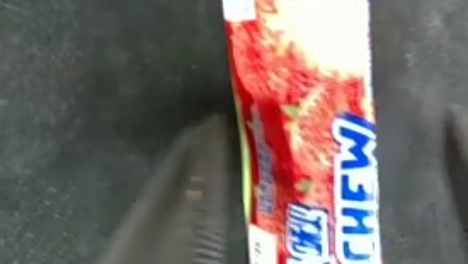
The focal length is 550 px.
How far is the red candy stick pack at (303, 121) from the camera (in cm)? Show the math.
Real size ~ 2.6 cm
Opposite edges: (240, 124), (374, 118)
Apparent size = sqrt((374 - 240)**2 + (124 - 118)**2) = 134 px
Depth = focal length * real size / apparent size = 550 * 2.6 / 134 = 10.7 cm
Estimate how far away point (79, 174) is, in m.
0.10
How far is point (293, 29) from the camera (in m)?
0.10
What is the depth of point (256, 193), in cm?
10.9
